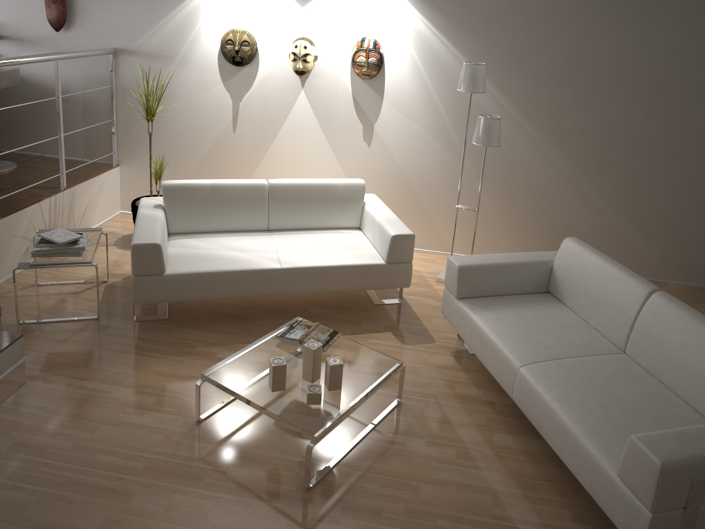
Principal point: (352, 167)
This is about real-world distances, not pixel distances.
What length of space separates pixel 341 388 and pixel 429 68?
2.79m

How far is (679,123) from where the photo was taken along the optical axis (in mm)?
4615

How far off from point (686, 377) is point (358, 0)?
3.41 meters

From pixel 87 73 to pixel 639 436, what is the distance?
16.3ft

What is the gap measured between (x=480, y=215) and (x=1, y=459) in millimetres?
3664

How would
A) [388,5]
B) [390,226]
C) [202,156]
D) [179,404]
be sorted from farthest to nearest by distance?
[202,156], [388,5], [390,226], [179,404]

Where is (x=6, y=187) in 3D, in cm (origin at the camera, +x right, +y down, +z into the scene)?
(-268, 15, 467)

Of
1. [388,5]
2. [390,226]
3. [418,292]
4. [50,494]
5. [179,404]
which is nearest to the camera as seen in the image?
[50,494]

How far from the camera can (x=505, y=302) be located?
11.5ft

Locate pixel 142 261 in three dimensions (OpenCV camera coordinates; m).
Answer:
(-1.22, 0.54, 3.52)

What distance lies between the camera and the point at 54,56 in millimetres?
4432

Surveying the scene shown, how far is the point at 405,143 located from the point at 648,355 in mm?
2578

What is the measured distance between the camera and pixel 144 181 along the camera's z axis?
5492 mm

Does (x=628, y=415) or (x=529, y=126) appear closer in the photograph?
(x=628, y=415)

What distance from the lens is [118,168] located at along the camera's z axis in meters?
5.49

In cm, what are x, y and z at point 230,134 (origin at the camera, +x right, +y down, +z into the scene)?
(-106, -29, 524)

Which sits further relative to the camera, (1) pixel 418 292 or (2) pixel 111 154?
(2) pixel 111 154

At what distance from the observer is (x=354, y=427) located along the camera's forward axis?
296 cm

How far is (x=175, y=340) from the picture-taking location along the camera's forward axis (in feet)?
11.8

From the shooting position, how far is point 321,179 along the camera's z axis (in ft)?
14.6

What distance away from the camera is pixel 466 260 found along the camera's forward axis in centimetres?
358

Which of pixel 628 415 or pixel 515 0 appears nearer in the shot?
pixel 628 415

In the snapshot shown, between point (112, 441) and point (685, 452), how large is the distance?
7.73 feet
